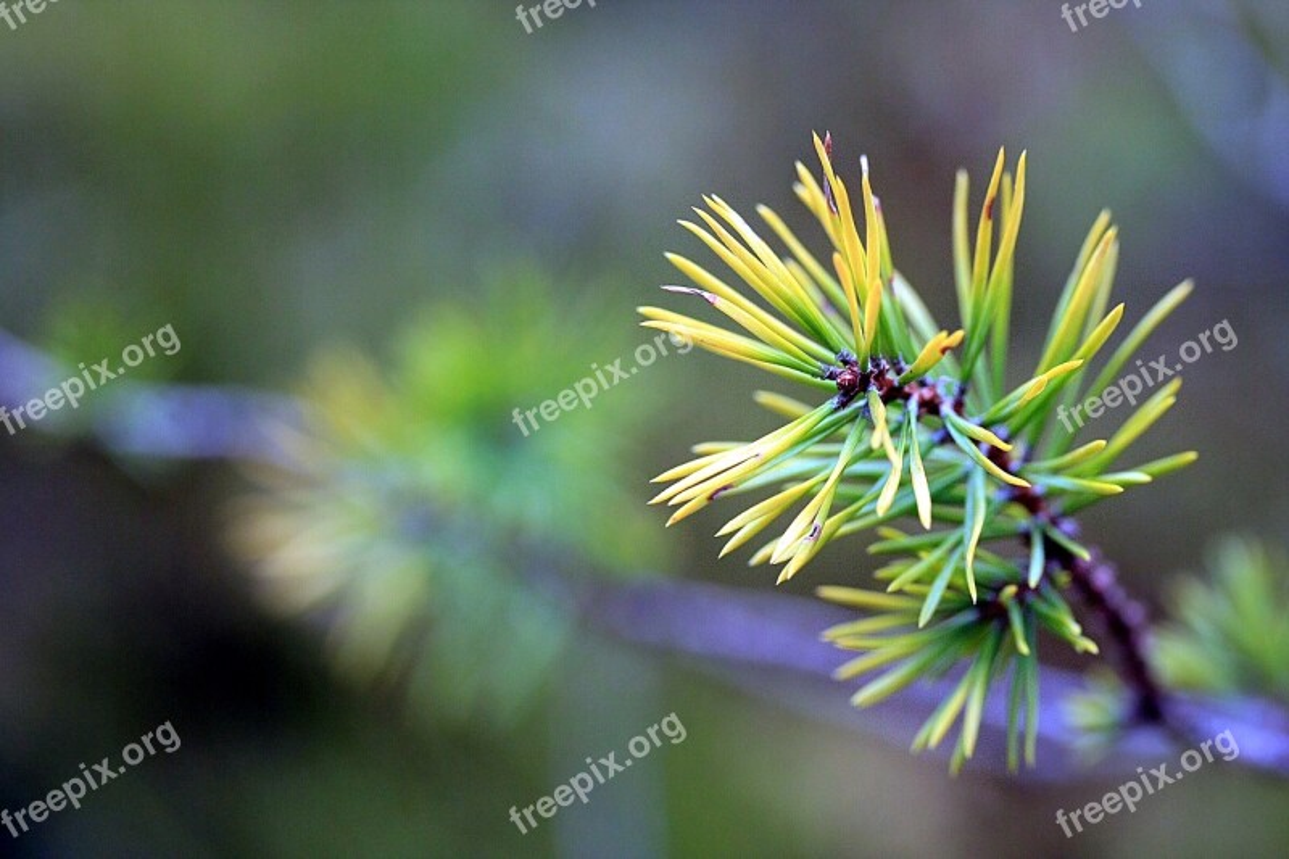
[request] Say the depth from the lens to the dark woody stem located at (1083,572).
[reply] 22.0 centimeters
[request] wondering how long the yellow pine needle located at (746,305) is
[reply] 2.9 centimeters
